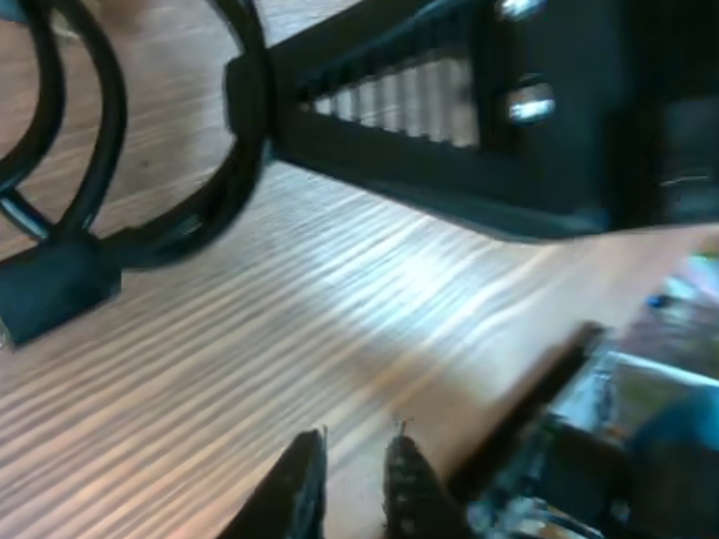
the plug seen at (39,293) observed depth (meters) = 0.106
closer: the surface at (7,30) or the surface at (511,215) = surface at (511,215)
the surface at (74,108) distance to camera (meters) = 0.169
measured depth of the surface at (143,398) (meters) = 0.207
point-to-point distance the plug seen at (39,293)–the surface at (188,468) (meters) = 0.146
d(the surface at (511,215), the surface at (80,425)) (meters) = 0.172
